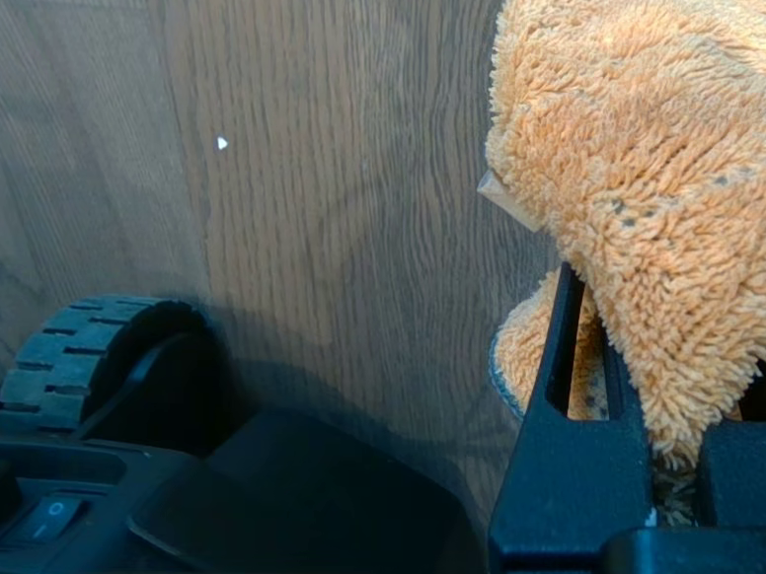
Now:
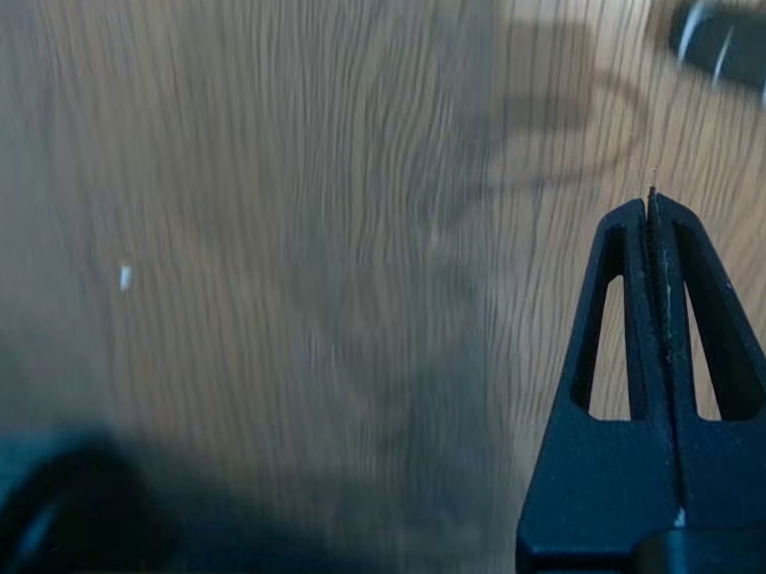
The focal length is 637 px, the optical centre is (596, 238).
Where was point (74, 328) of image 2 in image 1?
[175, 195]
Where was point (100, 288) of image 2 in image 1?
[199, 154]
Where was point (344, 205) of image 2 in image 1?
[421, 69]
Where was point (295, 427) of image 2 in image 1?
[367, 300]
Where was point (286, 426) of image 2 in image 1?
[359, 299]
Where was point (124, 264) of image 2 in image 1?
[221, 130]
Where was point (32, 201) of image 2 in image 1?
[145, 67]
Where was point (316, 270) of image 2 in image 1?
[392, 136]
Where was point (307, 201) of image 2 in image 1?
[387, 65]
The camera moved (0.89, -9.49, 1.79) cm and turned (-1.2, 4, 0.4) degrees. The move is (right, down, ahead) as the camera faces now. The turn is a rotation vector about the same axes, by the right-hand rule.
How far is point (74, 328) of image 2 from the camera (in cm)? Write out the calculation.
Same point in image 1: (175, 195)
Lens distortion: too large to triangulate
Estimated depth ≈ 40.2 cm
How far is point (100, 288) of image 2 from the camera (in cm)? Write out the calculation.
Same point in image 1: (199, 154)
Lens distortion: small
Without the rotation = (199, 154) rotated by (1.2, -4, -0.4) degrees = (132, 139)
Parallax in y = 139 − 288 = -149 px
Pixels from centre = 139 − 238 = -99 px
Depth = (focal length × move down − pixels from centre × move ahead) / parallax = (637 × (-9.49) − (-99) × 1.79) / (-149) = (-6045.13 − (-177.21)) / (-149) = -5867.92 / (-149) = 39.4 cm
